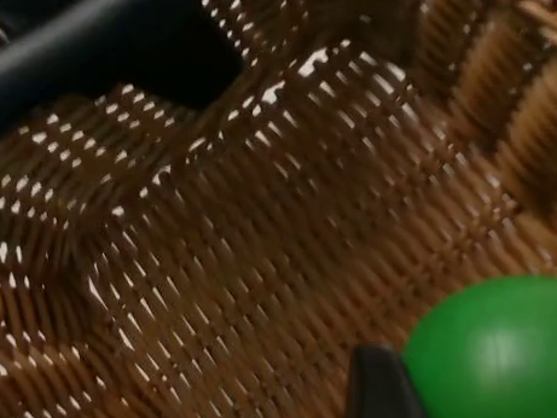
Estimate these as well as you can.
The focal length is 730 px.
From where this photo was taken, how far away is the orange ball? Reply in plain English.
I can't spot any orange ball.

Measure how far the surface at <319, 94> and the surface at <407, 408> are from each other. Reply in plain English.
Measured point to point, the surface at <319, 94> and the surface at <407, 408> are 175mm apart.

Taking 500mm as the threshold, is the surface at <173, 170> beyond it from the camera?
Nope.

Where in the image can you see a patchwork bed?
I can't spot any patchwork bed.

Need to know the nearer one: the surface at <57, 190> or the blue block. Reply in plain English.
There isn't a blue block in this view.

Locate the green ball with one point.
<524, 372>

